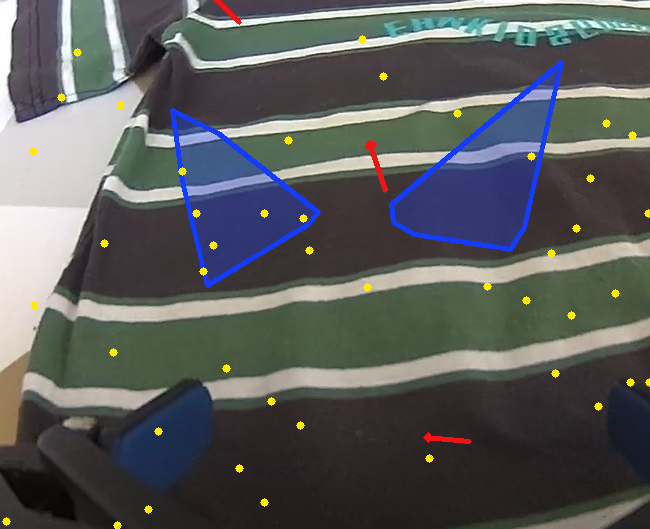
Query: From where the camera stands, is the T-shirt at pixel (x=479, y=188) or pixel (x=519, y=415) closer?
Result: pixel (x=519, y=415)
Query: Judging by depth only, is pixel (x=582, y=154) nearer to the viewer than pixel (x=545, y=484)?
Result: no
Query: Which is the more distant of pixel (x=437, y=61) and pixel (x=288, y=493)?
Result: pixel (x=437, y=61)
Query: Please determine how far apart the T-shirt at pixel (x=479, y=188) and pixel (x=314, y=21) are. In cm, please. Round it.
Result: 14 centimetres
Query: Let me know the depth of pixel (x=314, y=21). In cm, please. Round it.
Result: 29 centimetres
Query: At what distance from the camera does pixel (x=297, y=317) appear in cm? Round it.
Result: 19 centimetres
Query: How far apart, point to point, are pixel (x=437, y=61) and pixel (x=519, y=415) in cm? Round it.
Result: 17 centimetres
